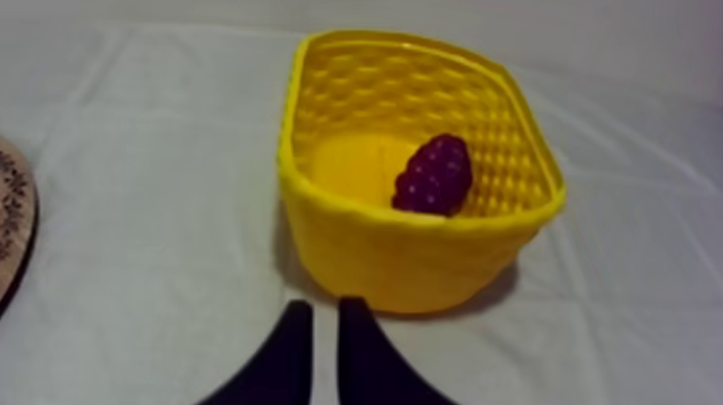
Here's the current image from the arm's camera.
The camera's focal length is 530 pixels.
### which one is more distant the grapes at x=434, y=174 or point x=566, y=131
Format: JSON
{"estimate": "point x=566, y=131"}

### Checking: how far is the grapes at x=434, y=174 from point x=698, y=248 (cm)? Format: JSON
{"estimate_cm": 30.5}

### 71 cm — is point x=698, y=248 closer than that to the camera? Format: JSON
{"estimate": true}

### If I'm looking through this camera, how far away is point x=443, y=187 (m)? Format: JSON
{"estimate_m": 0.387}

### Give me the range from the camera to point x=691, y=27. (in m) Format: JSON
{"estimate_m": 0.616}

